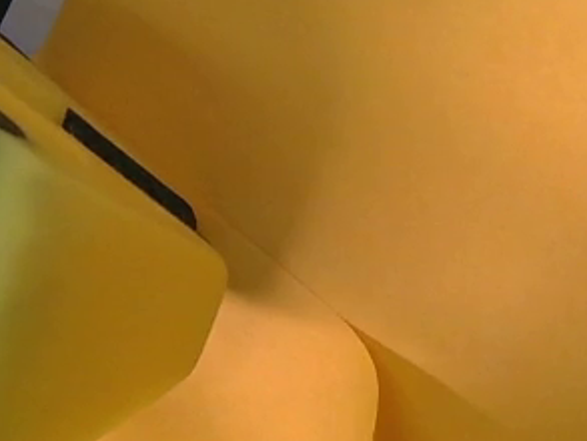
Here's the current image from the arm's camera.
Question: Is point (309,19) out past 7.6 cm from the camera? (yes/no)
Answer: Yes

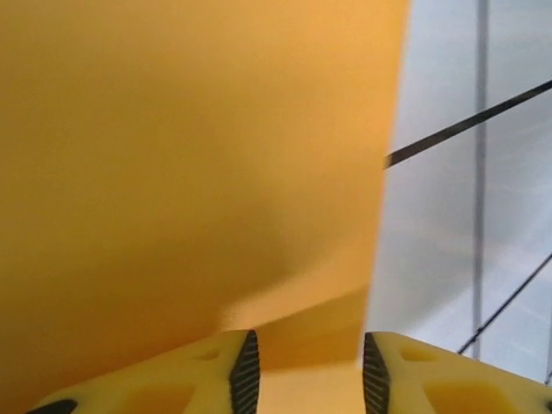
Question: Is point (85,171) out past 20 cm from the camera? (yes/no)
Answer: No

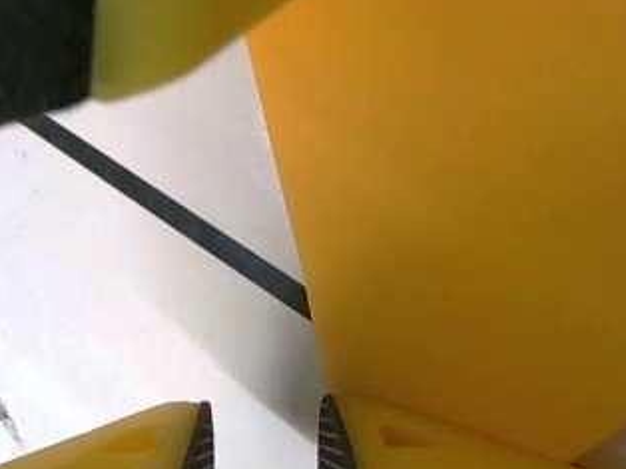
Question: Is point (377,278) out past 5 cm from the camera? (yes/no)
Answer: Yes

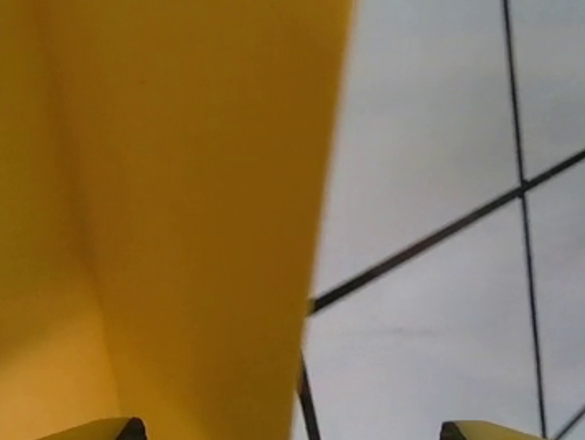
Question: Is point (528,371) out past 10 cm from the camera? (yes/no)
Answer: Yes

